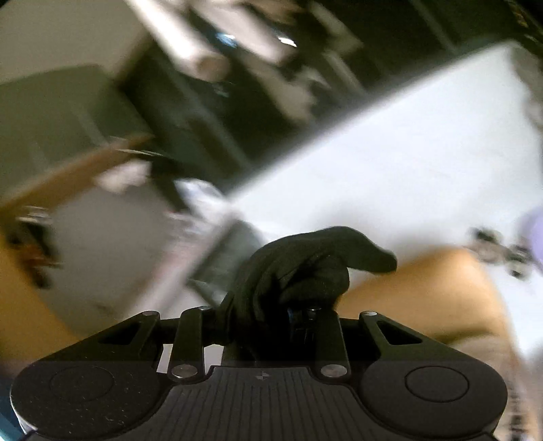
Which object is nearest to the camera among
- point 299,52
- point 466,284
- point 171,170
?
point 466,284

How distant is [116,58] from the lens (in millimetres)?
1416

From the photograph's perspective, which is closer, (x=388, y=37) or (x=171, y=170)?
(x=388, y=37)

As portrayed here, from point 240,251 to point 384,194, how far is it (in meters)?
0.886

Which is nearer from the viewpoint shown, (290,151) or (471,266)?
(471,266)

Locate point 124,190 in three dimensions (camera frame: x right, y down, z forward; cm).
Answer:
(-97.2, -35.9, 166.1)

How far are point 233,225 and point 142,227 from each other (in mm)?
654

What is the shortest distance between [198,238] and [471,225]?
159.6 cm

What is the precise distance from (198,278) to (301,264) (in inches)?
46.76

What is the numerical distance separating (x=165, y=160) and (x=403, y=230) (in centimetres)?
172.8

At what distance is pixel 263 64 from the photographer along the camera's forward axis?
128.3cm

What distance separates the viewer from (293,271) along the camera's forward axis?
9.9 cm

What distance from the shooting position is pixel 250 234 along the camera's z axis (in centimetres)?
169.1

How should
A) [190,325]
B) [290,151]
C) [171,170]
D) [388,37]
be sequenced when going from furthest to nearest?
[171,170] → [290,151] → [388,37] → [190,325]

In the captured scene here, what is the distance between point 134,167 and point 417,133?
172.2 centimetres

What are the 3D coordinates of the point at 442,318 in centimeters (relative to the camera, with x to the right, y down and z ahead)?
(34.3, 14.8, 38.2)

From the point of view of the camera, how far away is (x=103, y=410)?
39 millimetres

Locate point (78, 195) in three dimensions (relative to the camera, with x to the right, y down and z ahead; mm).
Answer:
(-1116, -272, 1297)

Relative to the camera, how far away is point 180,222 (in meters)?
2.012

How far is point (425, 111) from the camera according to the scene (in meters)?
0.991

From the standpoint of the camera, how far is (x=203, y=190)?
70.06 inches

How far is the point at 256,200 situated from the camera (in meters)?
1.631
